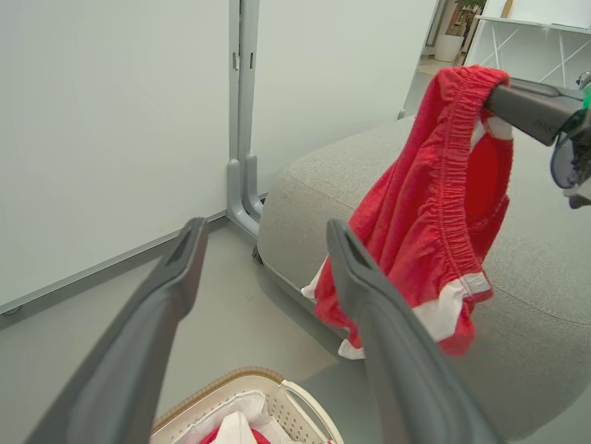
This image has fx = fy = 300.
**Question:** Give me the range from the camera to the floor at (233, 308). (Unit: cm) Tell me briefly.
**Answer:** I'd estimate 69.6 cm.

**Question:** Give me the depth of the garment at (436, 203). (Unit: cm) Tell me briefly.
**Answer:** Depth: 23.1 cm.

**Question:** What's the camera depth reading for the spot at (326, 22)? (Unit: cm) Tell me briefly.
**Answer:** 82.4 cm, roughly.

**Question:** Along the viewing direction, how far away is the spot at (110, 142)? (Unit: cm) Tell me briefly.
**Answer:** The camera is 53.7 cm from the spot at (110, 142).

